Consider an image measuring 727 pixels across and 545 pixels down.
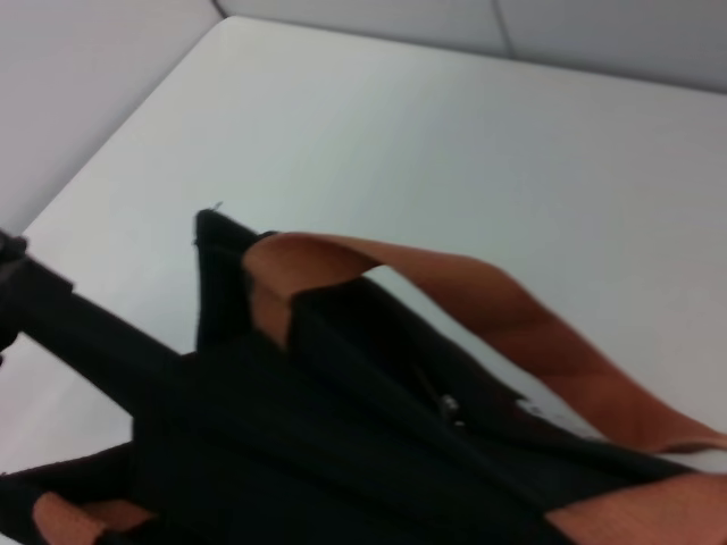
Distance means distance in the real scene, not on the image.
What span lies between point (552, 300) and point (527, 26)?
0.217 m

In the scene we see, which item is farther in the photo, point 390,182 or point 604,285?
point 390,182

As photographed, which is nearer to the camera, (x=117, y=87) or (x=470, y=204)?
(x=470, y=204)

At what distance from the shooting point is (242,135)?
638 millimetres

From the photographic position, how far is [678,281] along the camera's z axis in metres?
0.374

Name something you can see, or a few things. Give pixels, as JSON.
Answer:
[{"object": "zipper", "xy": [449, 405]}, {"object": "strap", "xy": [477, 307]}, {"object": "bag", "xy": [341, 442]}]

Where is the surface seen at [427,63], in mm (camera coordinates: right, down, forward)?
(47, -176, 576)

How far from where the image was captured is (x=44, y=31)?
0.705 m

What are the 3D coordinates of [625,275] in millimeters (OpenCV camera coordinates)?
(143, 1, 389)

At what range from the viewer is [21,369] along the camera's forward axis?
1.944 ft

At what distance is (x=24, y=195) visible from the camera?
74.3cm

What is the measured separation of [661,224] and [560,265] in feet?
0.196

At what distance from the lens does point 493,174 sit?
1.556 ft

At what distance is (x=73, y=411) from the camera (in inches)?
21.08

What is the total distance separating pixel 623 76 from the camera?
18.79 inches

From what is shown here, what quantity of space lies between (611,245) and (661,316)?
55mm

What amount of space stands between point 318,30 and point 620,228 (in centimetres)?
40.2
